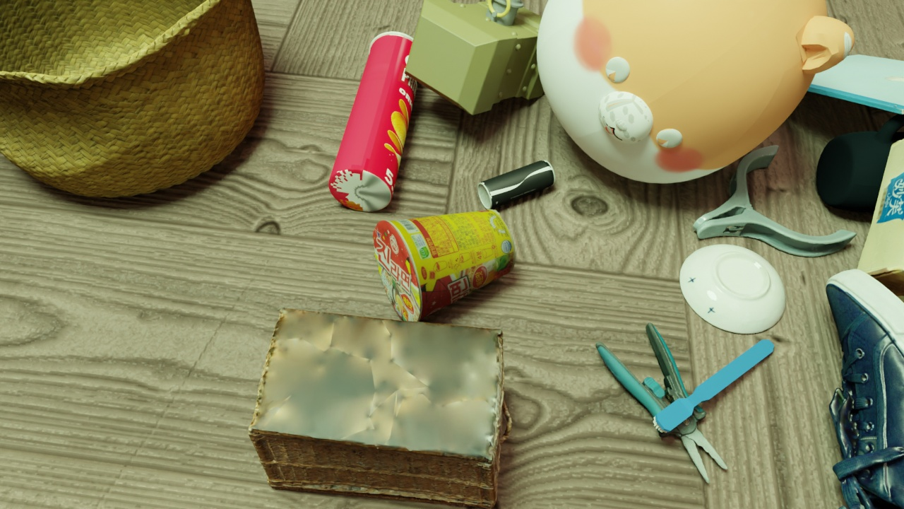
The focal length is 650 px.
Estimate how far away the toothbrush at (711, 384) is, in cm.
57.6
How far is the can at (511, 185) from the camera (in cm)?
70.3
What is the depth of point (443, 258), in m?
0.564
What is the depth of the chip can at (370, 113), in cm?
73.1
